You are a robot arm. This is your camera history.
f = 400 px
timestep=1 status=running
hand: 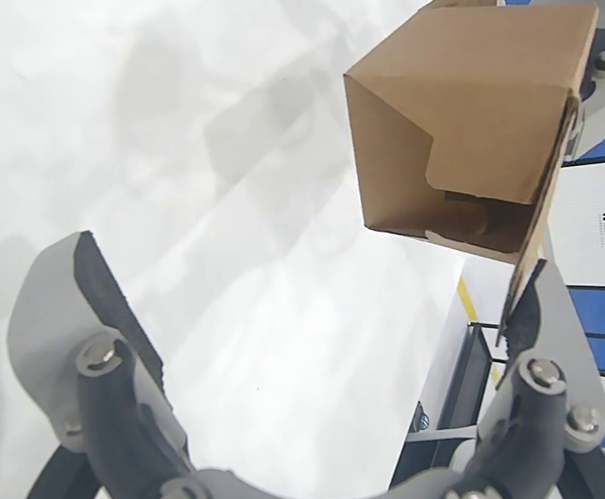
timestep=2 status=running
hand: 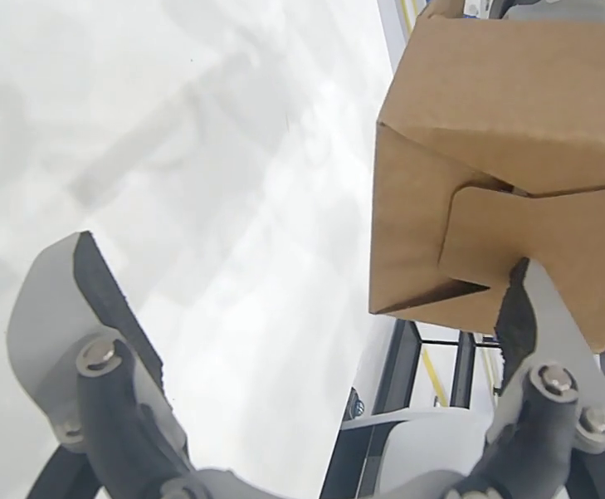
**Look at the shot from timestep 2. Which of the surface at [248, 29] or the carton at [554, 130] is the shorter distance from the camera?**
the carton at [554, 130]

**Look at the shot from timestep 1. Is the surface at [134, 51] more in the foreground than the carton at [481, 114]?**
no

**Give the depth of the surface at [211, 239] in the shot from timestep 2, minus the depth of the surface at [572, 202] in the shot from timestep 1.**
-295.9 centimetres

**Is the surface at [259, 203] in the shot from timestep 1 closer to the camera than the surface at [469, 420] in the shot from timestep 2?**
yes

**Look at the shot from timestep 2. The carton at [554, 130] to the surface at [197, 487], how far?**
9.7 centimetres

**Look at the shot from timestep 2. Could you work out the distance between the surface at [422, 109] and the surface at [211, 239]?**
20.2 centimetres

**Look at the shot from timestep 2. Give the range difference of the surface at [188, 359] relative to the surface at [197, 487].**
19.5 centimetres

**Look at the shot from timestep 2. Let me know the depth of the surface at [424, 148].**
9.3 centimetres

